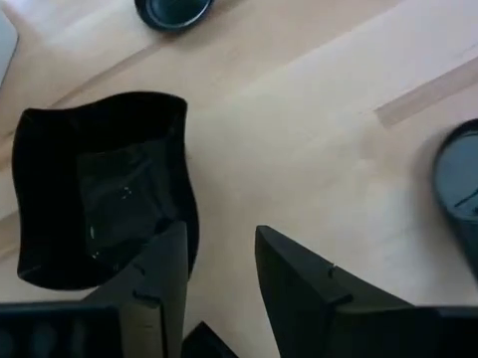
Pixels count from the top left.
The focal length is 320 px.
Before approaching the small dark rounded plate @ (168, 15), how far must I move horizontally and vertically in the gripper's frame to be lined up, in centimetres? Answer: Left by 2.5 cm, up by 8.2 cm
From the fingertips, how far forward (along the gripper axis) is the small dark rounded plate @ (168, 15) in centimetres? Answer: 10.2 cm
